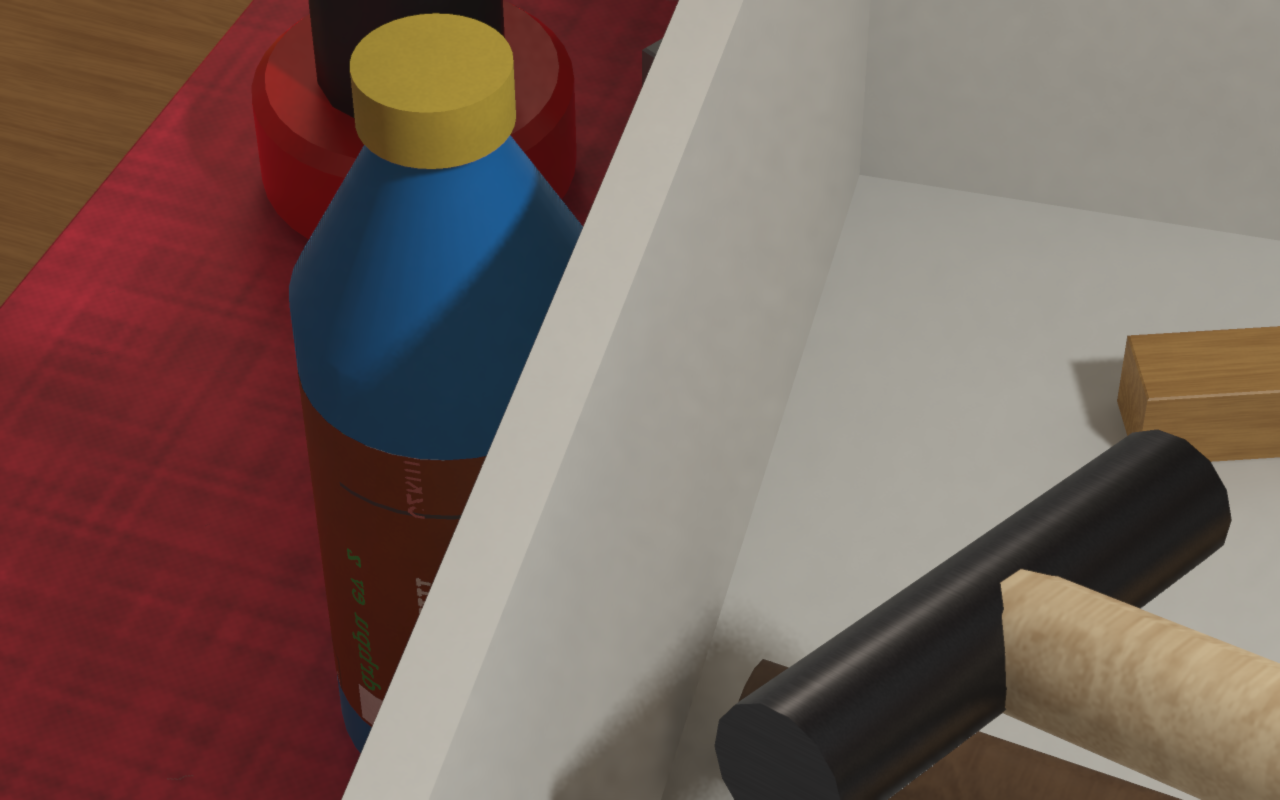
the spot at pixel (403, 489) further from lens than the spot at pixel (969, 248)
no

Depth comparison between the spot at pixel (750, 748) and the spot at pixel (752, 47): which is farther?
the spot at pixel (752, 47)

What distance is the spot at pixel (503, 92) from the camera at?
roughly 501 millimetres

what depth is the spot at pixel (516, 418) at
roughly 450 millimetres

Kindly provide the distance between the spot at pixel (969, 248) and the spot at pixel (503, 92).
roughly 259 millimetres

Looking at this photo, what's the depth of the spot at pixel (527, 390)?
roughly 454 millimetres

